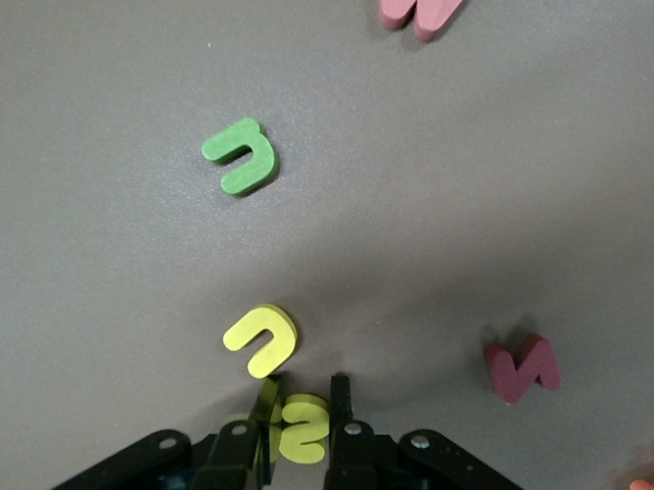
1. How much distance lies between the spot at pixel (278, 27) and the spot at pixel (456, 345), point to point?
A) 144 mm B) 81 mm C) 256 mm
A) 144 mm
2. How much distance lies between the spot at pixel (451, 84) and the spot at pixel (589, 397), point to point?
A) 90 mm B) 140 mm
B) 140 mm
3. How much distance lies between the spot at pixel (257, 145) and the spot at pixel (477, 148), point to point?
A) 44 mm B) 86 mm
B) 86 mm
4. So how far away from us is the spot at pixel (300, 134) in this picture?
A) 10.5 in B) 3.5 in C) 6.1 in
C) 6.1 in
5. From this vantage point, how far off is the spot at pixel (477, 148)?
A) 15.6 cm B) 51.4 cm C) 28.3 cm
A) 15.6 cm
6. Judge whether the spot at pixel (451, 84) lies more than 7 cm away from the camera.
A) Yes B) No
A) Yes
